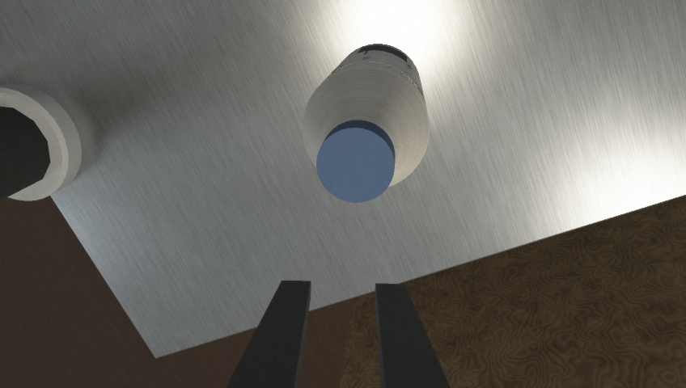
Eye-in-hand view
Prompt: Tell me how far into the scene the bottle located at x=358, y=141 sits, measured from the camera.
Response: The camera is separated from the bottle located at x=358, y=141 by 18.8 centimetres.

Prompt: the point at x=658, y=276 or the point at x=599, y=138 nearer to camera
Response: From the camera's viewpoint, the closer of the point at x=658, y=276 and the point at x=599, y=138 is the point at x=599, y=138.

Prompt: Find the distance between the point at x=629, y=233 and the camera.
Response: From the look of it, the point at x=629, y=233 is 95.6 centimetres from the camera.

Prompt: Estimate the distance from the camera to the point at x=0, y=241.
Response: The depth at the point at x=0, y=241 is 138.5 centimetres.

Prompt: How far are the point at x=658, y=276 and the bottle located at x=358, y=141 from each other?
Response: The straight-line distance between the point at x=658, y=276 and the bottle located at x=358, y=141 is 82.4 centimetres.

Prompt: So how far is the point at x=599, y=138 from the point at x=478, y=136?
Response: The distance from the point at x=599, y=138 to the point at x=478, y=136 is 8.2 centimetres.

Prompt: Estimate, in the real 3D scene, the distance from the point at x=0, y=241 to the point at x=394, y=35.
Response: A straight line from the point at x=0, y=241 to the point at x=394, y=35 would be 144.9 centimetres long.

